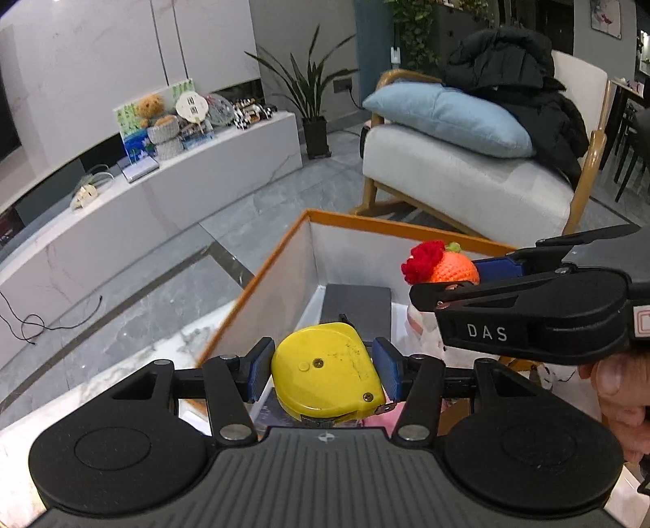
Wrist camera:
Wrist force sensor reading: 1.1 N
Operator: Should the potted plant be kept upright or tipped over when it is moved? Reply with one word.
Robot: Upright
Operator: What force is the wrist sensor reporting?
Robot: The wrist sensor is reporting a force of 1.1 N.
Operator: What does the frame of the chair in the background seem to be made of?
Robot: The chair's frame looks like it is made of light-coloured wood.
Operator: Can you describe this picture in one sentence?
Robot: A black gripper holds a yellow tape measure over an open box with an orange rim, in a living room with a cushioned chair, a potted plant and a long low white ledge.
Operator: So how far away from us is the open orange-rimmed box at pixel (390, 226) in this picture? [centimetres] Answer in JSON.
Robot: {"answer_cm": 27.4}
